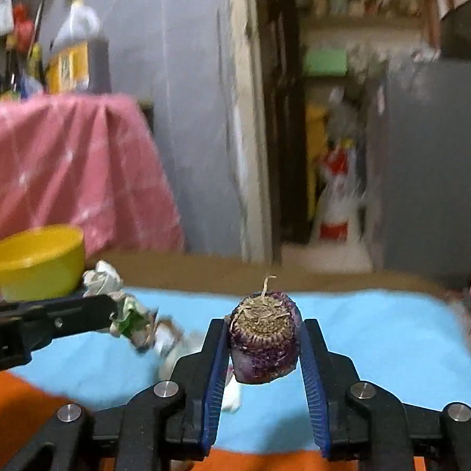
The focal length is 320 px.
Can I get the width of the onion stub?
approximately 26mm
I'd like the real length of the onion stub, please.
approximately 37mm
